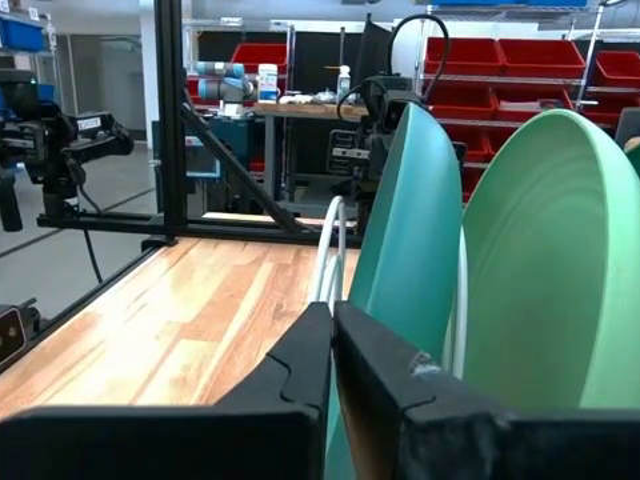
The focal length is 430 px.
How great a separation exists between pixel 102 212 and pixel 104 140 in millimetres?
147

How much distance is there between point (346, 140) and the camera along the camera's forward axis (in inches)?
23.90

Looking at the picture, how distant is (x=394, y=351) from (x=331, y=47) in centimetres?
376.8

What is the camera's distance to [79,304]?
0.50m

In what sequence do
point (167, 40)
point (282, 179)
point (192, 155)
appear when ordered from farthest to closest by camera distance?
point (282, 179)
point (192, 155)
point (167, 40)

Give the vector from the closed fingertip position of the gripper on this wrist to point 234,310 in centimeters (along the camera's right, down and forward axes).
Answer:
(-10.9, 6.7, 41.3)

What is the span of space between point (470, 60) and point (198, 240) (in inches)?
128.25

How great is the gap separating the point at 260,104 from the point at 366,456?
2.49 m

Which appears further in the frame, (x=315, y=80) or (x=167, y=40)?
(x=315, y=80)

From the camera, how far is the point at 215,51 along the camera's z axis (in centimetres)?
358.3

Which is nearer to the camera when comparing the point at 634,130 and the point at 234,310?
the point at 234,310

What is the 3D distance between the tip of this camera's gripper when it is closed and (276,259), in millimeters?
591

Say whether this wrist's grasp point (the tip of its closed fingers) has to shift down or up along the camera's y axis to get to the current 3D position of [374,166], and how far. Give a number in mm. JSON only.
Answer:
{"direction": "up", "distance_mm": 120}

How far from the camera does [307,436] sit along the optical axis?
0.04 metres

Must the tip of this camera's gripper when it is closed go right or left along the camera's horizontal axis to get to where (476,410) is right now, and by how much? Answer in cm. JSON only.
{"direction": "right", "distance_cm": 1.8}

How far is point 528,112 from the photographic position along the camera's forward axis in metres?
3.34

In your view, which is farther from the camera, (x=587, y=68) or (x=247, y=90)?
(x=587, y=68)

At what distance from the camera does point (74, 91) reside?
4170 millimetres

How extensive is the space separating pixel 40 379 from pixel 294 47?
3.56 metres

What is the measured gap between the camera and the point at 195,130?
0.72 m

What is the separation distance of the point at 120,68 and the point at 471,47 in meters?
3.32

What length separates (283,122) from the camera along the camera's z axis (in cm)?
269.6

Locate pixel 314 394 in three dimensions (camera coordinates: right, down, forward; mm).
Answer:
(-1, 22, 62)

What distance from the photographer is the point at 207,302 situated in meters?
0.54

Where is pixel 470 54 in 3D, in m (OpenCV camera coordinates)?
(1.139, -1.423, 3.373)

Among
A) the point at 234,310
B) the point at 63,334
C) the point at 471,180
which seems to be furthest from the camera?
the point at 471,180

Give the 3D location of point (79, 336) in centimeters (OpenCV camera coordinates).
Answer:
(-25.6, 10.3, 43.8)
